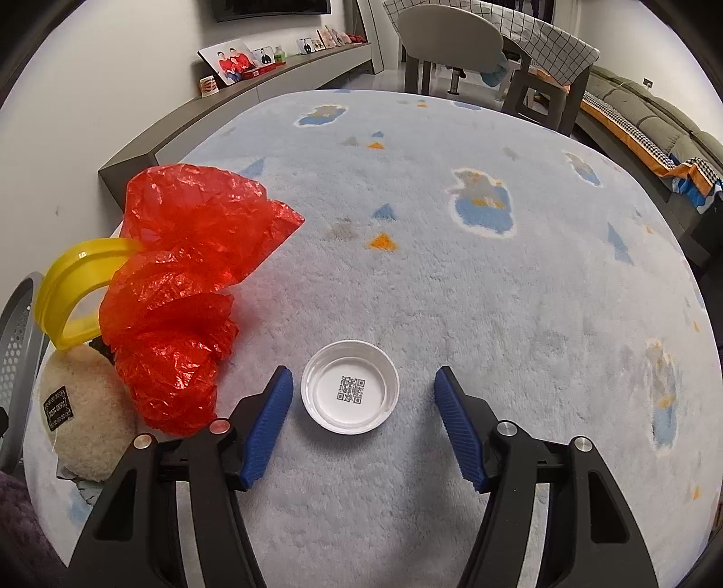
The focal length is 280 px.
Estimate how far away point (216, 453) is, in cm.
6.2
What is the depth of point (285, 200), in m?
0.19
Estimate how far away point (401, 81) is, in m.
2.02
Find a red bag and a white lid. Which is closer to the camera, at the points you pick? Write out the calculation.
Red bag: at (207, 225), depth ≈ 9.3 cm
White lid: at (350, 380), depth ≈ 12.3 cm
Comparison: 9.3 < 12.3
Closer: red bag
